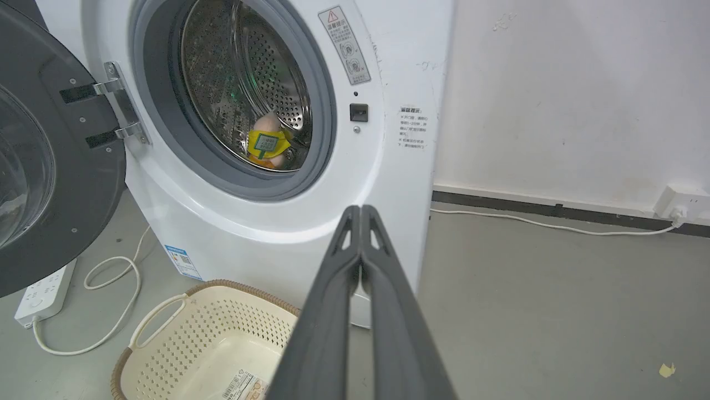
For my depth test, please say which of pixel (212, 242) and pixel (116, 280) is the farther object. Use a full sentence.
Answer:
Comparing how far pixel (212, 242) and pixel (116, 280) are from the camera, the farther is pixel (116, 280).
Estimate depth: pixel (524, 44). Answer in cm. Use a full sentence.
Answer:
The scene depth at pixel (524, 44) is 64.4 cm.
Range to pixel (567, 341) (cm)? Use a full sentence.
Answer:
The camera sees pixel (567, 341) at a depth of 55.1 cm.
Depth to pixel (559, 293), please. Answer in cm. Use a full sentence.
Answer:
The camera is separated from pixel (559, 293) by 64.4 cm.
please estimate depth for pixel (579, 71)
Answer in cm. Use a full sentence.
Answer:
Pixel (579, 71) lies at roughly 63.6 cm from the camera.
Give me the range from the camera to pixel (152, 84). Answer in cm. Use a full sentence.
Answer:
Relative to the camera, pixel (152, 84) sits at a depth of 42.7 cm.
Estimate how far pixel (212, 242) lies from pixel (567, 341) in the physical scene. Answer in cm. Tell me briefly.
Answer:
Straight-line distance, pixel (567, 341) to pixel (212, 242): 78.3 cm.
